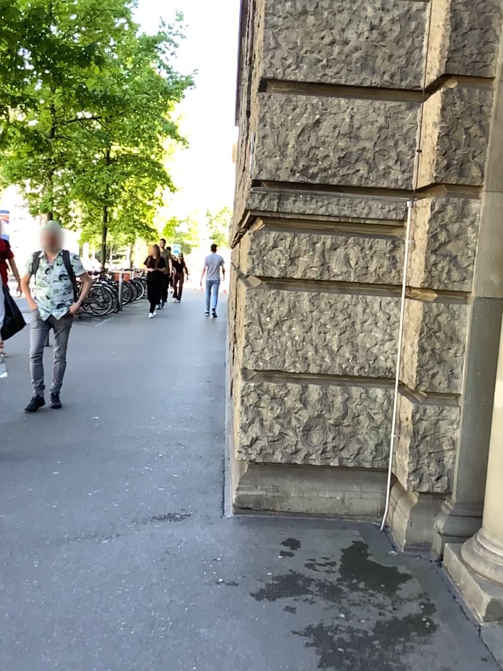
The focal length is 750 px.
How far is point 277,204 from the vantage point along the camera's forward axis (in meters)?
3.92

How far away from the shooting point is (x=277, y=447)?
4.11 m

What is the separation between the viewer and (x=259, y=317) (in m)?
4.00

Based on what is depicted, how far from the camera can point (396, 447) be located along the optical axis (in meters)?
3.94

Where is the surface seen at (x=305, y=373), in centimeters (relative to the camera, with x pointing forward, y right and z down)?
(407, 29, 21)

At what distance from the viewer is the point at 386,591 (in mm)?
3261

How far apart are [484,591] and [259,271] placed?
1.89 m

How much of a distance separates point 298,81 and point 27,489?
2.69m

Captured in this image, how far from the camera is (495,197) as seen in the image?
3.50 meters

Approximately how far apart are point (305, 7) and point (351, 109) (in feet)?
1.85

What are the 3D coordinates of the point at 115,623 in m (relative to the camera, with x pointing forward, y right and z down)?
(2.85, -0.51, 1.09)

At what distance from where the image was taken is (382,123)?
3.92m

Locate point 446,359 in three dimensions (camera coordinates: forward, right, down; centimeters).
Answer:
(367, 96, 12)

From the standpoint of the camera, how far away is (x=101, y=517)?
391 cm

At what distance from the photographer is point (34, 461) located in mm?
4798

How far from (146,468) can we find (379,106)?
260cm

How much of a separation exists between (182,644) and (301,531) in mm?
1266

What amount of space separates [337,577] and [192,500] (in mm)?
1171
